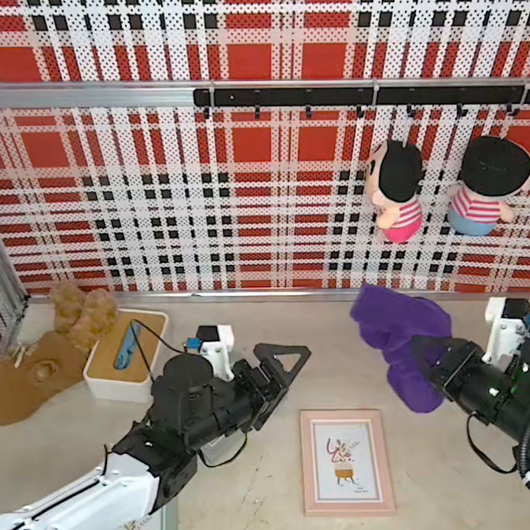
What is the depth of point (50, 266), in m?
1.223
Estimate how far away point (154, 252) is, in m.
1.210
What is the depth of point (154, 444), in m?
0.658
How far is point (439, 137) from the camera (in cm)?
100.4
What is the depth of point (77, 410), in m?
1.068
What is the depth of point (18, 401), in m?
1.010
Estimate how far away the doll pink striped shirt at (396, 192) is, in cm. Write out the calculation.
True size ≈ 17.5 cm
Endpoints: (393, 141), (398, 244)
Apparent size = √((398 - 393)² + (244 - 141)²) = 103 px
Focal length ≈ 580 px
Depth = focal length × true size / apparent size = 580 × 17.5 / 103 = 98.5 cm
